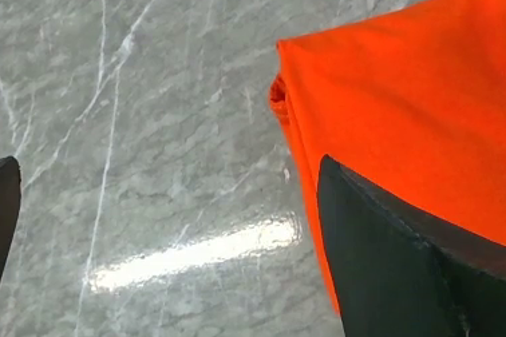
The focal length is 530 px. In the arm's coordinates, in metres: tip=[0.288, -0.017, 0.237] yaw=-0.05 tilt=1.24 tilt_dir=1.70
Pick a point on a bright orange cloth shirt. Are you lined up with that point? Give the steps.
Bright orange cloth shirt: pixel (461, 98)
Spot straight below the gripper: (348, 230)
Offset right in the picture ≈ 0.078 m
Offset up in the picture ≈ 0.068 m
Picture right, in the arm's axes = (cos(yaw), sin(yaw)) = (cos(-0.05), sin(-0.05)) = (0.999, -0.050)
Picture up, in the arm's axes = (-sin(yaw), cos(yaw)) = (0.050, 0.999)
Move = offset right × picture right + offset up × picture up = 0.078 × (0.999, -0.050) + 0.068 × (0.050, 0.999) = (0.081, 0.064) m
Goal = tip + move = (0.288, -0.017) + (0.081, 0.064) = (0.369, 0.047) m
Length of the move = √(0.081² + 0.064²) = 0.103 m
Lined up (within 0.02 m)? 0.103 ≥ 0.02, so no
